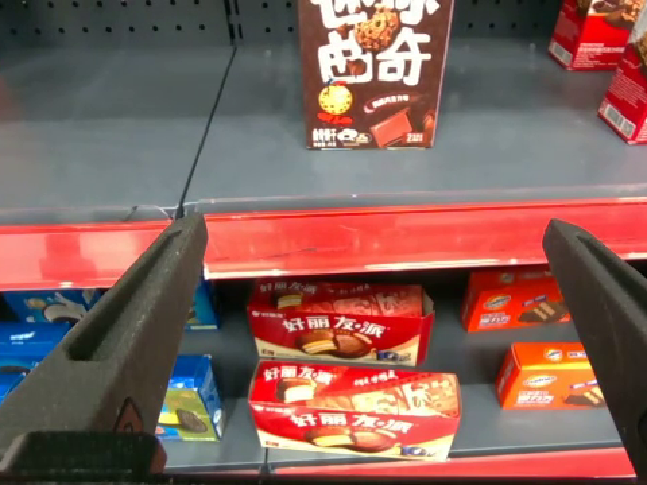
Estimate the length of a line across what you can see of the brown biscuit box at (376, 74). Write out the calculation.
Physical size: about 9.0 cm
Opposite edges: (302, 74), (442, 74)
Apparent size = 442 - 302 = 140 px
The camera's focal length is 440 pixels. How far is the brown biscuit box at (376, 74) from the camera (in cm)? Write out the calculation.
Depth = focal length * physical size / apparent size = 440 * 9.0 / 140 = 28.3 cm
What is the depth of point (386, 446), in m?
0.54
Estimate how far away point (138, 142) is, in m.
0.34
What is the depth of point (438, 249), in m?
0.28
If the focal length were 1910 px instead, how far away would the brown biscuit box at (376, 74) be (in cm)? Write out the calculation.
Depth = focal length * physical size / apparent size = 1910 * 9.0 / 140 = 122.8 cm
